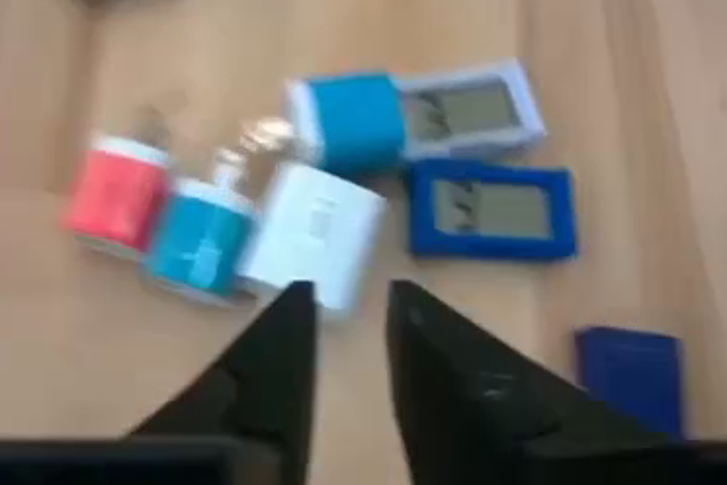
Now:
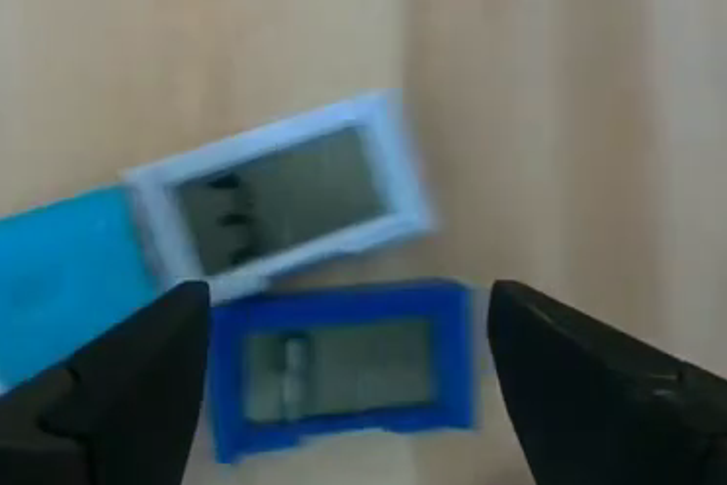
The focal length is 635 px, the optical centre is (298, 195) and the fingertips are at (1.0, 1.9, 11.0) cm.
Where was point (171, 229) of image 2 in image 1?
[405, 113]
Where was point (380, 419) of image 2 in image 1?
[518, 241]
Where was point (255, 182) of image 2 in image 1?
[445, 103]
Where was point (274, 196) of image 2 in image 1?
[457, 108]
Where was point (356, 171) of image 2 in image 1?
[502, 102]
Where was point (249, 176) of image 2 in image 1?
[442, 100]
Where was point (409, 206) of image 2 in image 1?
[533, 123]
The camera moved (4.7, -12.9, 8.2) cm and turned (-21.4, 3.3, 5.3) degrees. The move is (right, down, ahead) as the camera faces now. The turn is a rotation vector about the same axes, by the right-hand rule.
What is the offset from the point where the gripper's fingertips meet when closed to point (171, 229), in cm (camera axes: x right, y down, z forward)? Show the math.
Same point in image 1: (405, 113)
Lens distortion: small
Corrected for the turn = (405, 113) rotated by (21.4, -3.3, -5.3) degrees = (358, -161)
Shift in y = -161 − 229 = -390 px
Pixels from centre = -161 − 195 = -356 px
Depth = (focal length × move down − pixels from centre × move ahead) / shift = (635 × (-12.9) − (-356) × 8.2) / (-390) = (-8191.5 − (-2919.2)) / (-390) = -5272.3 / (-390) = 13.5 cm
Right of the camera = (x − centre x) × depth / focal length = (171 − 298) × 13.5 / 635 = -2.7 cm
Down from the camera = (y − centre y) × depth / focal length = (229 − 195) × 13.5 / 635 = 0.7 cm
Offset = (right, down, depth) − fingertips = (-2.7, 0.7, 13.5) − (1.0, 1.9, 11.0) = (-3.7, -1.2, 2.5) cm
Is that point where the fingertips would close? no
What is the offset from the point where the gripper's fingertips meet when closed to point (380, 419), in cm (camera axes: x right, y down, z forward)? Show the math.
Same point in image 1: (518, 241)
Lens distortion: small
Corrected for the turn = (518, 241) rotated by (21.4, -3.3, -5.3) degrees = (479, -21)
Shift in y = -21 − 419 = -440 px
Pixels from centre = -21 − 195 = -216 px
Depth = (focal length × move down − pixels from centre × move ahead) / shift = (635 × (-12.9) − (-216) × 8.2) / (-440) = (-8191.5 − (-1771.2)) / (-440) = -6420.3 / (-440) = 14.6 cm
Right of the camera = (x − centre x) × depth / focal length = (380 − 298) × 14.6 / 635 = 1.9 cm
Down from the camera = (y − centre y) × depth / focal length = (419 − 195) × 14.6 / 635 = 5.2 cm
Offset = (right, down, depth) − fingertips = (1.9, 5.2, 14.6) − (1.0, 1.9, 11.0) = (0.9, 3.3, 3.6) cm
Is that point where the fingertips would close? no
